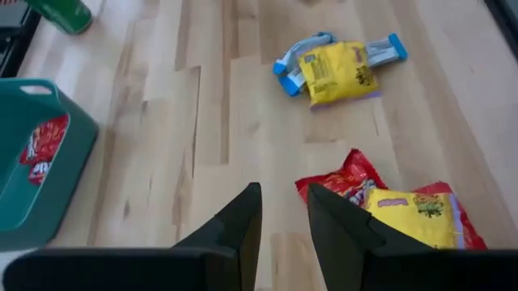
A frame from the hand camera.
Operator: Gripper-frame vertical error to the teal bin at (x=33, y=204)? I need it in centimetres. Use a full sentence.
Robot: The gripper's vertical error to the teal bin at (x=33, y=204), expressed in its own frame, is 9.8 cm down.
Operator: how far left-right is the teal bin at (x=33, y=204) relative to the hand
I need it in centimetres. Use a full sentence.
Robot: The left-right offset of the teal bin at (x=33, y=204) with respect to the end effector is 25.7 cm to the left.
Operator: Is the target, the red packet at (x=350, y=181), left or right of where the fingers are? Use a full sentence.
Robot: The side of the gripper that the red packet at (x=350, y=181) is on is the right.
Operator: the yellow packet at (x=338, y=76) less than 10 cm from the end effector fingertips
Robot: No.
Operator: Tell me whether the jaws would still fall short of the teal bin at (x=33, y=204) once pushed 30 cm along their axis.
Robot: No.
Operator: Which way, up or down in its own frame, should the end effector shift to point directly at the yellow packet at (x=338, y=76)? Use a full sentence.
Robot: In the end effector's frame, pointing straight at the yellow packet at (x=338, y=76) requires the gripper to move up.
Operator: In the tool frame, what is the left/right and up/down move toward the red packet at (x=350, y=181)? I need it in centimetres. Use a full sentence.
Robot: Aligning the claw with the red packet at (x=350, y=181) in the gripper frame takes 7.3 cm to the right and 5.9 cm down.
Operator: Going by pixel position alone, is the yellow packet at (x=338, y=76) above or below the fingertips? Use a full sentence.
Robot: In the photo, the yellow packet at (x=338, y=76) is above the fingertips.
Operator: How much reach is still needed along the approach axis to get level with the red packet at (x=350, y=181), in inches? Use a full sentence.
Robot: In the pointing direction, the distance still to close between the jaws and the red packet at (x=350, y=181) is 5.0 in.
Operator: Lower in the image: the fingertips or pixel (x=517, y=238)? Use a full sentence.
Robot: In the image, pixel (x=517, y=238) appears lower than the fingertips.
